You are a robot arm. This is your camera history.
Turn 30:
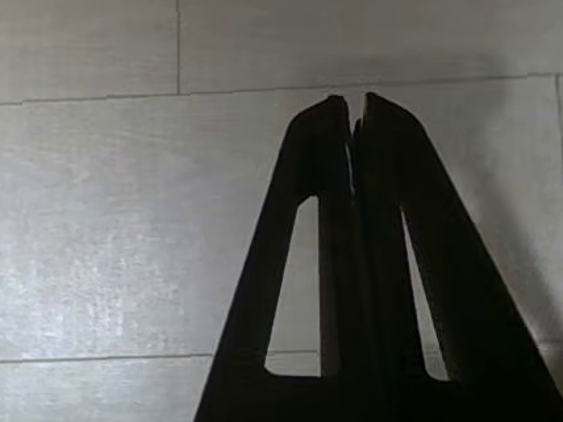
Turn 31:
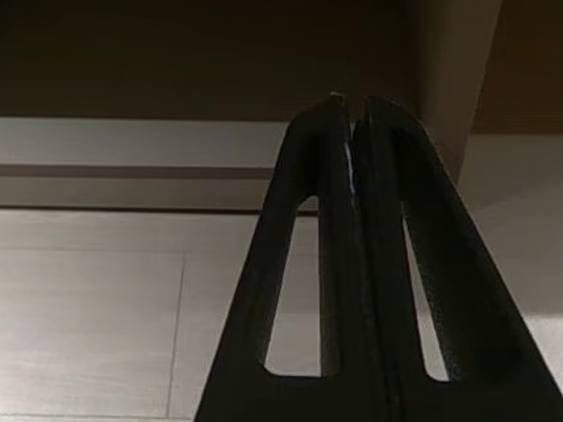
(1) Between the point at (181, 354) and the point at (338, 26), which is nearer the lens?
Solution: The point at (181, 354).
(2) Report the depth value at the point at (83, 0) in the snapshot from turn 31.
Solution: 44.0 in.
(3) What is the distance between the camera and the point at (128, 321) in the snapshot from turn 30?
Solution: 25.3 in.
